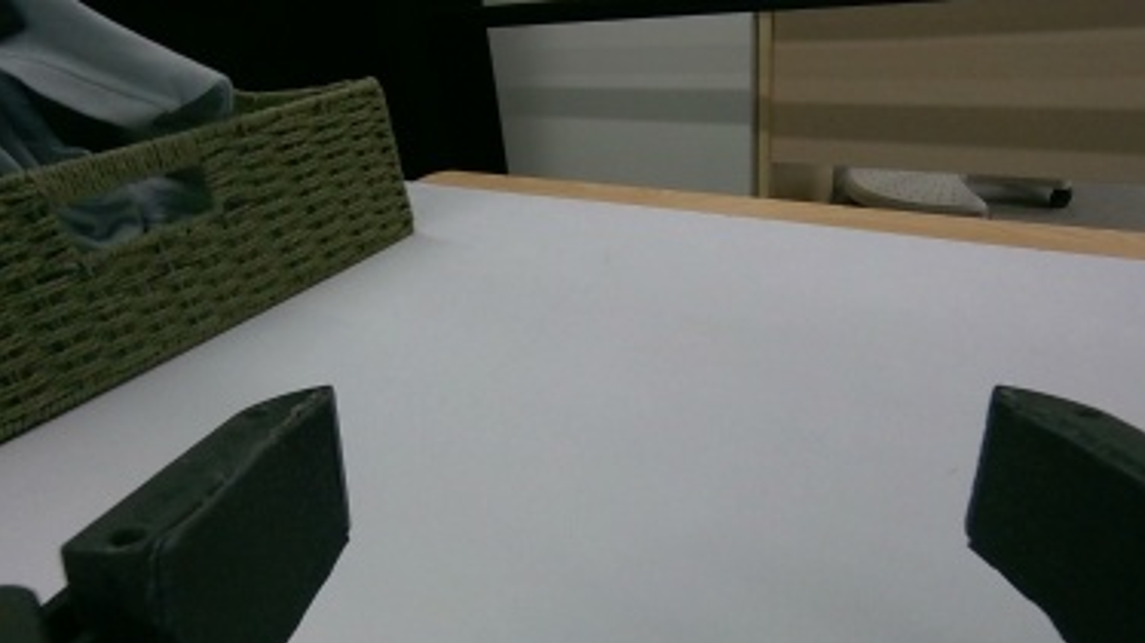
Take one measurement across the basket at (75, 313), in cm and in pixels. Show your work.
Real size ≈ 11.4 cm
Edges: (106, 154), (195, 342)
Size in the image = sqrt((195 - 106)^2 + (342 - 154)^2) = 208 px
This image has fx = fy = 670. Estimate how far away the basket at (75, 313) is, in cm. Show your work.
Distance from the camera = focal length * real size / size in the image = 670 * 11.4 / 208 = 36.7 cm
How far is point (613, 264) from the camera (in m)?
0.443
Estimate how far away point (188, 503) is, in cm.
6.4
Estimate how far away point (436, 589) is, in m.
0.231
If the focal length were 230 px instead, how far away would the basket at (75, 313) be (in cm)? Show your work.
Distance from the camera = focal length * real size / size in the image = 230 * 11.4 / 208 = 12.6 cm
